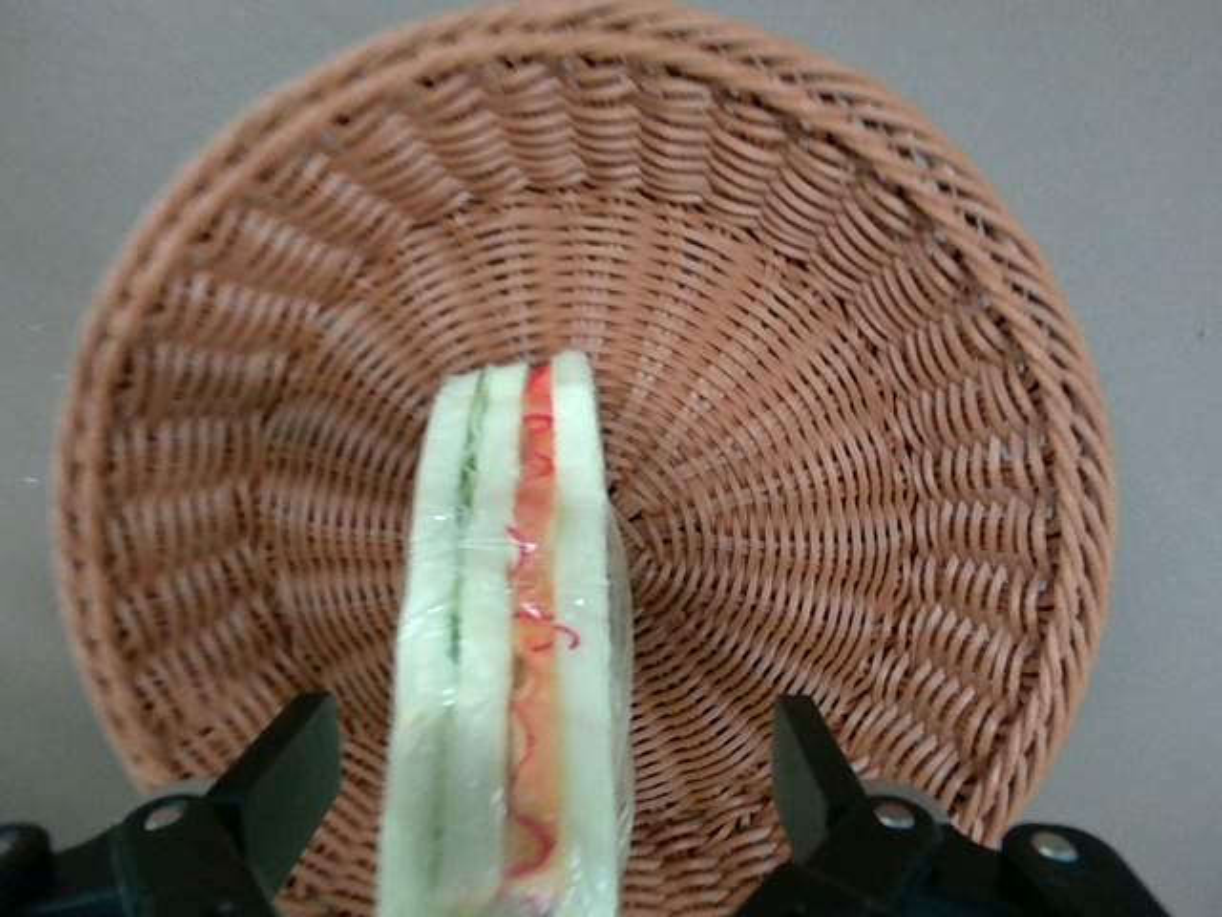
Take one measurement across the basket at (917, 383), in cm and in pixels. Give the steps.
Actual span ≈ 28.3 cm
Edges: (58, 458), (1110, 458)
Span in the image = 1110 - 58 = 1052 px
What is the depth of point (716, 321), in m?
0.232
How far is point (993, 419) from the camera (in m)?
0.208
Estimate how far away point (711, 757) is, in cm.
25.9
